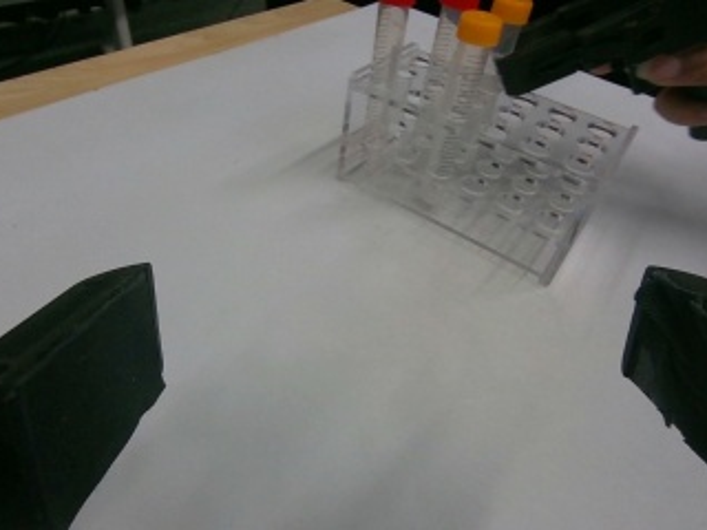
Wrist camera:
range to the surface at 213,299 ... 0.247 m
camera depth of the surface at 473,191 ... 0.285 m
the surface at 213,232 depth value ... 0.281 m
